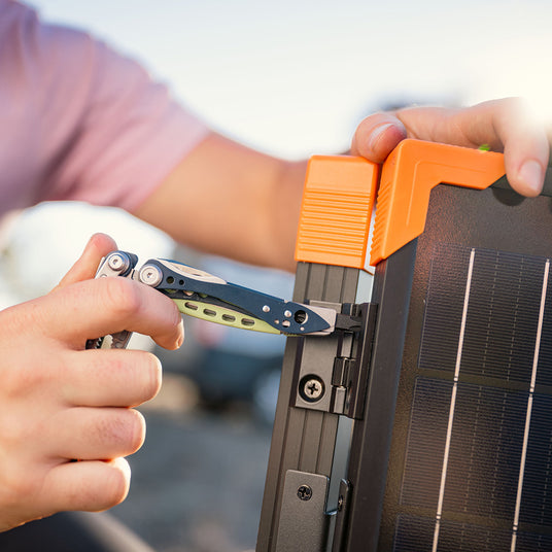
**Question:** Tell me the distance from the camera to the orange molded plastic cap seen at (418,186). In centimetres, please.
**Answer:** 36.9 centimetres

